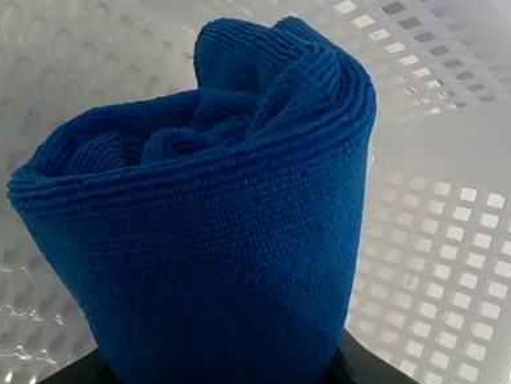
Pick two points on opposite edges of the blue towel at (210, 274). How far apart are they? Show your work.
Real span ≈ 5.3 cm
Endpoints: (44, 255), (350, 291)
Apparent span = sqrt((350 - 44)^2 + (291 - 255)^2) = 308 px
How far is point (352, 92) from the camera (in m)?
0.086
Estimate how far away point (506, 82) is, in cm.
21.8
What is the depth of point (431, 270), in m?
0.260
